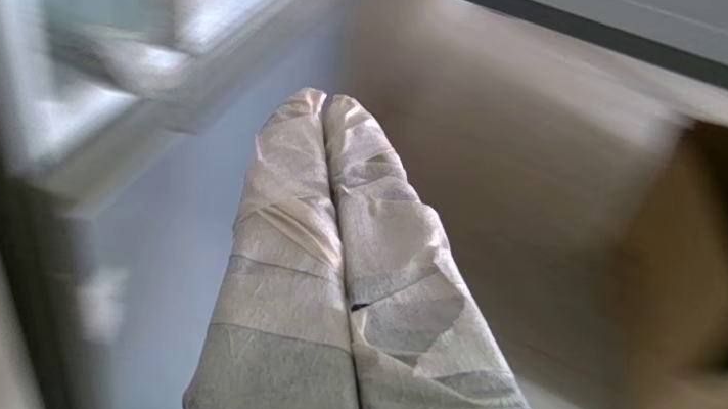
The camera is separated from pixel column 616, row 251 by 68.2 in.
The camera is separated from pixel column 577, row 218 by 72.9 in.
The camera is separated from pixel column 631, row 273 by 63.9 in.
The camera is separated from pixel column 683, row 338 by 53.7 in.
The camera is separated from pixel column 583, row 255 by 69.3 in.
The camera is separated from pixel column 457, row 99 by 83.4 in.
